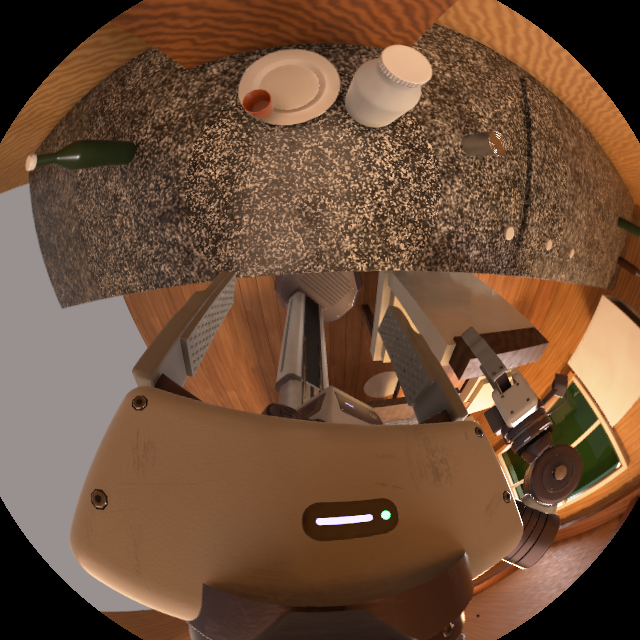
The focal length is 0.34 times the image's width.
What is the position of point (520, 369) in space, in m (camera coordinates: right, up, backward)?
(3.016, -0.745, -2.282)

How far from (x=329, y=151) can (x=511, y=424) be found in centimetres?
56.8

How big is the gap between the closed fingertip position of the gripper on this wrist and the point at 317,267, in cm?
41.1

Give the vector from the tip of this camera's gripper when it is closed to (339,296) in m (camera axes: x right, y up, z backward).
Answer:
(0.123, 0.130, -1.171)

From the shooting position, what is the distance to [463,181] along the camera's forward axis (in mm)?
402

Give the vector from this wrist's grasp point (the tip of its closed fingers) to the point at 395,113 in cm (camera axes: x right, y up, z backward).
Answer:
(13.6, 34.7, -10.0)

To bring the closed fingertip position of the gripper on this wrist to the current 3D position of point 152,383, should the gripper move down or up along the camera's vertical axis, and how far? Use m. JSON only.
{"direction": "down", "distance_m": 0.031}

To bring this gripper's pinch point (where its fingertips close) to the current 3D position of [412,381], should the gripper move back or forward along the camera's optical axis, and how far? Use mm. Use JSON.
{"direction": "back", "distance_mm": 41}

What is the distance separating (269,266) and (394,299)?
2.090 feet

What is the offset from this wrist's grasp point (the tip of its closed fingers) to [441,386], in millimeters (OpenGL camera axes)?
(60, -41, 60)

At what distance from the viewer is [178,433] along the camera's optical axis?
0.034 m

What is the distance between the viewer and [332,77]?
26.1 centimetres

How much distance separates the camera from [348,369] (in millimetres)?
2038

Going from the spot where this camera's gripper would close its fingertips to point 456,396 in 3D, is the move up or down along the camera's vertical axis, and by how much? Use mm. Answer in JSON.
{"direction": "down", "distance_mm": 46}

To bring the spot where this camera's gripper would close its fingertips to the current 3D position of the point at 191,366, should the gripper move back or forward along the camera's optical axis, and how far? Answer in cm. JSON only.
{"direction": "back", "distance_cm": 6.5}

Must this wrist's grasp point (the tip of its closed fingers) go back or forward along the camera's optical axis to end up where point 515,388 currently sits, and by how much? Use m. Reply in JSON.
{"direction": "forward", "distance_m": 0.031}

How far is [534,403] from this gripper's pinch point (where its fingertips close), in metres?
0.265

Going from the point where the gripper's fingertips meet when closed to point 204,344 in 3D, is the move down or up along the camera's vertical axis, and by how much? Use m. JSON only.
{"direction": "down", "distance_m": 0.023}

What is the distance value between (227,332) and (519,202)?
78.51 inches

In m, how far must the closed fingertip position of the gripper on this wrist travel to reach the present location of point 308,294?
1.160
